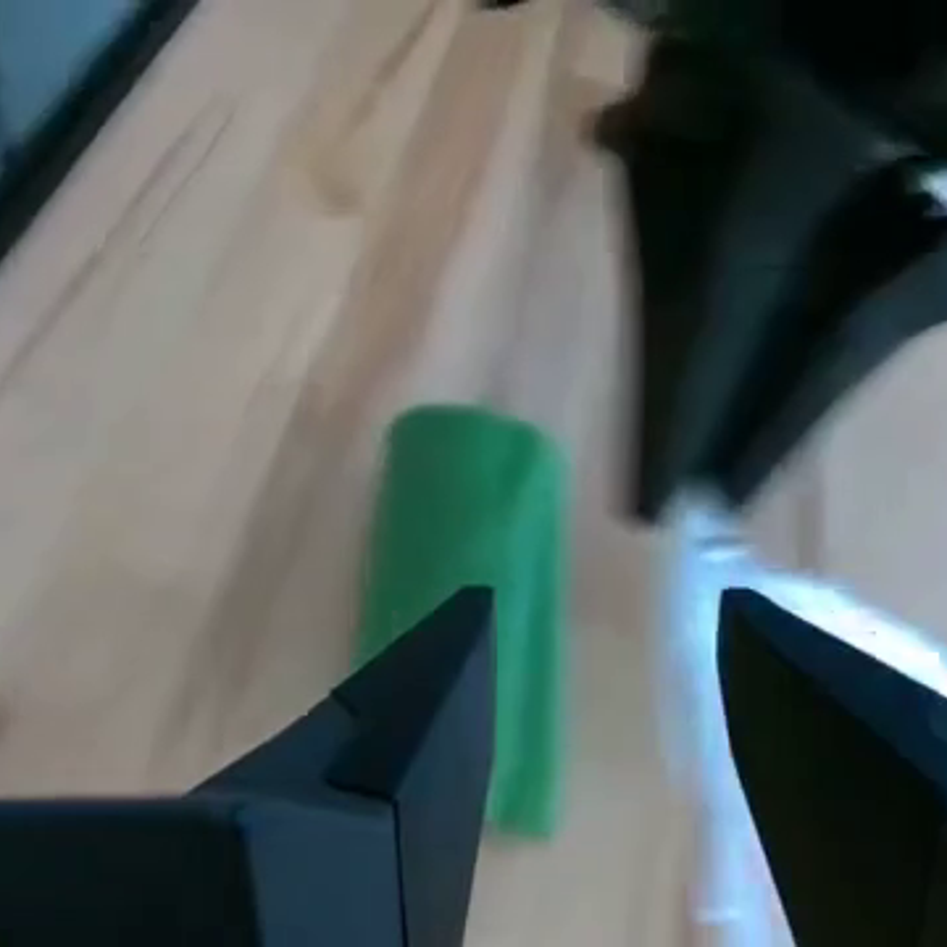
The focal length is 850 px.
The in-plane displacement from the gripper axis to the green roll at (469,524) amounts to 2.6 centimeters left and 3.0 centimeters down.
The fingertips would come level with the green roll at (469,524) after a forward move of 9.7 centimeters.
